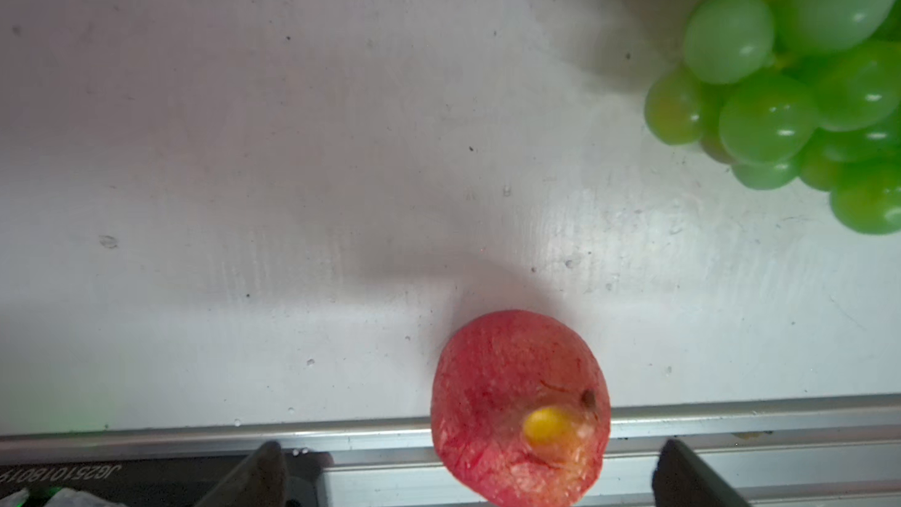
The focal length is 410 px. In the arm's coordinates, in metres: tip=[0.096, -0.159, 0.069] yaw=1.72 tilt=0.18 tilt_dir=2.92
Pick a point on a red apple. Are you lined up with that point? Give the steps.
Red apple: at (518, 400)
Going straight down, the gripper lands at: (456, 388)
Offset right in the picture ≈ 0.017 m
Offset up in the picture ≈ 0.000 m
Picture right, in the arm's axes = (cos(yaw), sin(yaw)) = (cos(1.72), sin(1.72)) = (-0.149, 0.989)
Picture up, in the arm's axes = (-sin(yaw), cos(yaw)) = (-0.989, -0.149)
Move = offset right × picture right + offset up × picture up = 0.017 × (-0.149, 0.989) + 0.000 × (-0.989, -0.149) = (-0.003, 0.017) m
Target = tip + move = (0.096, -0.159) + (-0.003, 0.017) = (0.093, -0.142) m
Distance to move = √((-0.003)² + 0.017²) = 0.017 m
Lined up (within 0.02 m)? 0.017 < 0.02, so yes
